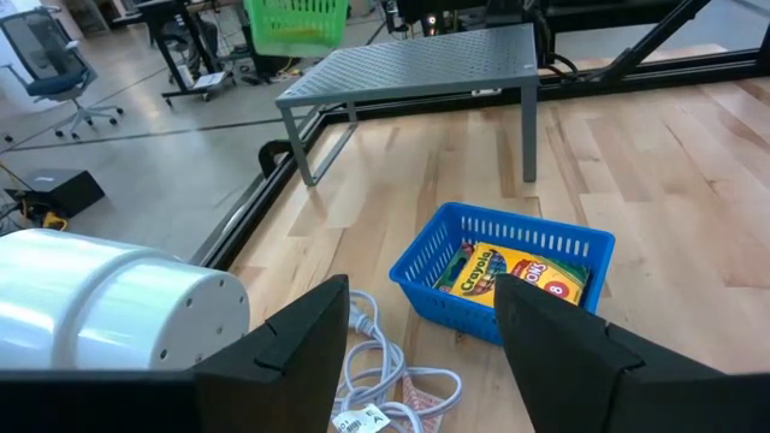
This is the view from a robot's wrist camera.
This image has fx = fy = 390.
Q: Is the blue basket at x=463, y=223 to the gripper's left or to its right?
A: right
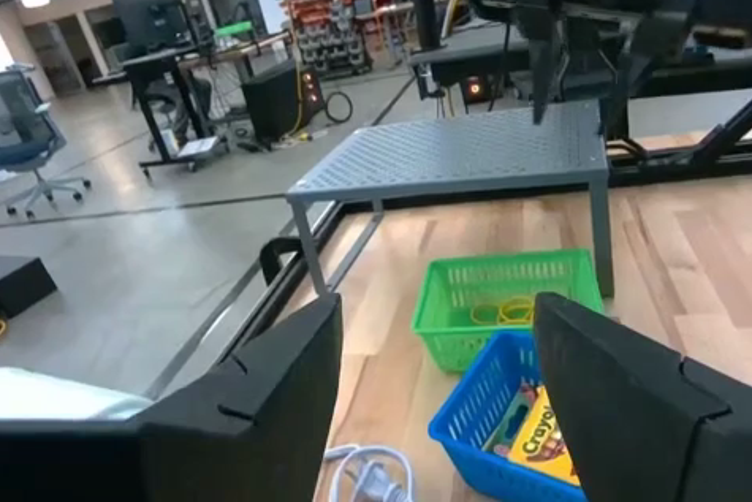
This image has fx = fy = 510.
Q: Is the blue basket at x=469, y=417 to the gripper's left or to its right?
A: right
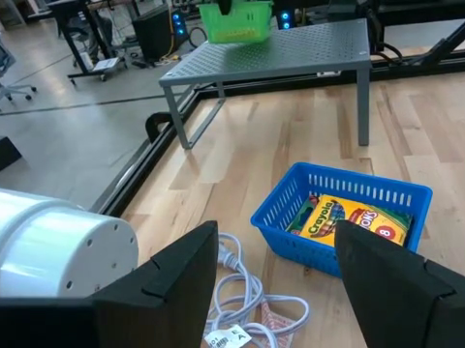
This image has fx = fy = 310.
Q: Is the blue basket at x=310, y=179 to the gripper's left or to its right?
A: right
